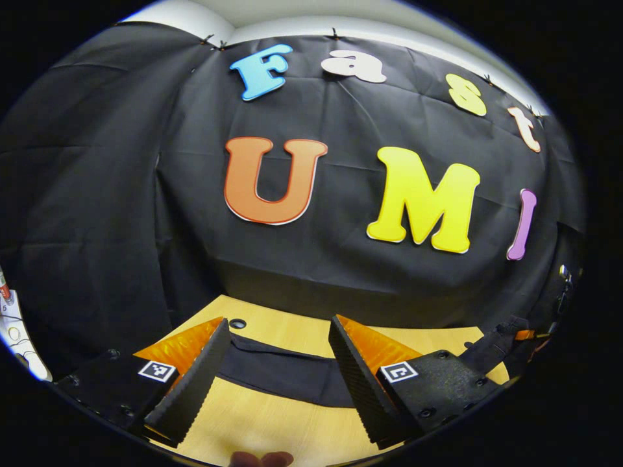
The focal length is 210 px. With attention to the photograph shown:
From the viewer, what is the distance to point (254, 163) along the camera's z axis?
1.831 feet

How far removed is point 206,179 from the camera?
0.572 meters

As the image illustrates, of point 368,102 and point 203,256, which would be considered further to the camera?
point 203,256

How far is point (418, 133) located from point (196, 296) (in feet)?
3.288

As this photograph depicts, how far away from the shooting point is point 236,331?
0.504m

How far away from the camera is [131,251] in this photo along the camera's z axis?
1.680ft

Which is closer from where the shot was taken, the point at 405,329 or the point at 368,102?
the point at 368,102

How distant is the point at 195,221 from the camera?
0.590m

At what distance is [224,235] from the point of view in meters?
0.594

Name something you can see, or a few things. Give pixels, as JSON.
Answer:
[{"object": "white sheet", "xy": [11, 324]}, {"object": "table", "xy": [274, 421]}]

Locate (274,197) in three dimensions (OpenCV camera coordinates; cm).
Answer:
(-10.2, -11.6, 57.1)

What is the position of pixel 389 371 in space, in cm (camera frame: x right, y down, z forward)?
(3.5, 6.4, 6.3)

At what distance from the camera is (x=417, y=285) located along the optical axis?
563 mm

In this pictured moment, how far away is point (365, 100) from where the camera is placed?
487 millimetres

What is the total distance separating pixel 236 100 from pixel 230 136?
6.62 inches

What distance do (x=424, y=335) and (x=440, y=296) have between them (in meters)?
0.164

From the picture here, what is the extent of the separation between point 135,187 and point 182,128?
0.286 m
